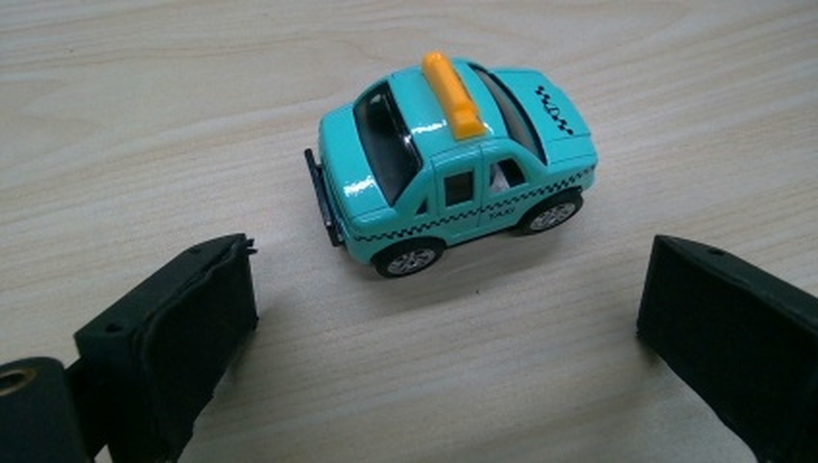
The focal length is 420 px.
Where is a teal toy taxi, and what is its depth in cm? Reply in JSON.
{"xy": [458, 153], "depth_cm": 8.1}
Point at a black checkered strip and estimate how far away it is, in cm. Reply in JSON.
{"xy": [546, 190], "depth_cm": 9.5}
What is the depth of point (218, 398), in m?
0.092
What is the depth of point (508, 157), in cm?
8.5
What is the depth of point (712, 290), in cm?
6.8
